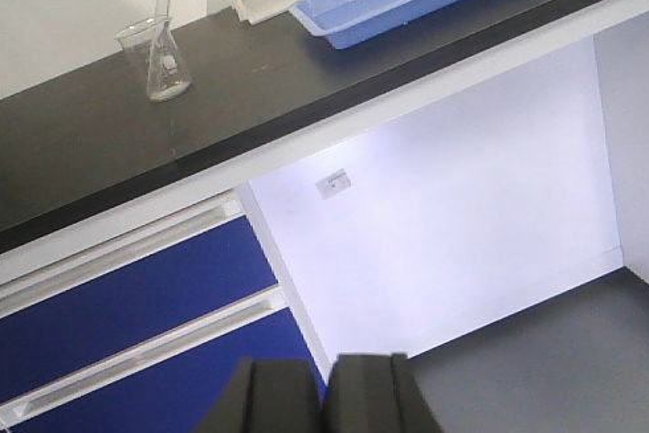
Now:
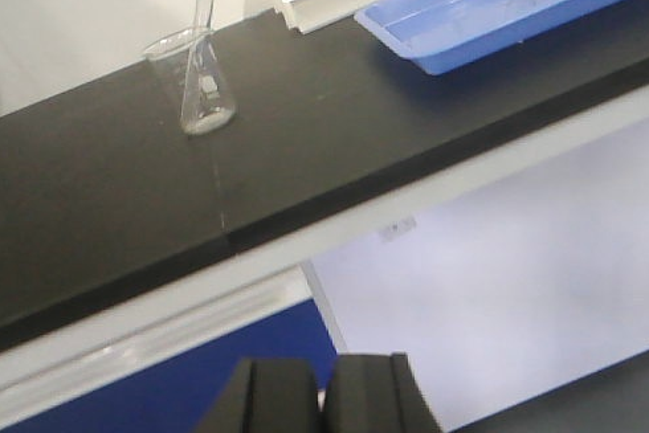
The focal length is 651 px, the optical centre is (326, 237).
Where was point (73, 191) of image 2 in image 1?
[62, 145]
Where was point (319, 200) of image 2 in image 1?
[245, 135]
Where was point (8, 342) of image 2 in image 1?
[15, 243]
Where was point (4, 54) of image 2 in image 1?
[0, 46]
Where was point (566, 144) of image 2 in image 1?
[429, 95]
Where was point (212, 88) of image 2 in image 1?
[172, 65]
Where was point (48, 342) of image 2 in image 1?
[45, 244]
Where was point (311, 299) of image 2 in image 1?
[245, 216]
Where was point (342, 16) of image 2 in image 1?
[284, 10]
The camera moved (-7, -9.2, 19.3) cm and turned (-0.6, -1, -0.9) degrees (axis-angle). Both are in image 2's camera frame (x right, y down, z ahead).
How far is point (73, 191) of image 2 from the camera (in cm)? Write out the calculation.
In image 1: (62, 145)
Lens distortion: small
Without the rotation = (62, 145) rotated by (0.6, 1, 0.9) degrees = (76, 135)
Parallax in y = 135 - 191 = -56 px
Pixels from centre = 135 - 237 = -102 px
Depth = (focal length * move down - pixels from centre * move ahead) / parallax = (651 * (-9.2) - (-102) * 19.3) / (-56) = (-5989.2 - (-1968.6)) / (-56) = -4020.6 / (-56) = 71.8 cm
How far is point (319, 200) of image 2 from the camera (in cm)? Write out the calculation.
In image 1: (245, 135)
Lens distortion: small
Without the rotation = (245, 135) rotated by (0.6, 1, 0.9) degrees = (258, 127)
Parallax in y = 127 - 200 = -73 px
Pixels from centre = 127 - 237 = -110 px
Depth = (focal length * move down - pixels from centre * move ahead) / parallax = (651 * (-9.2) - (-110) * 19.3) / (-73) = (-5989.2 - (-2123)) / (-73) = -3866.2 / (-73) = 53.0 cm
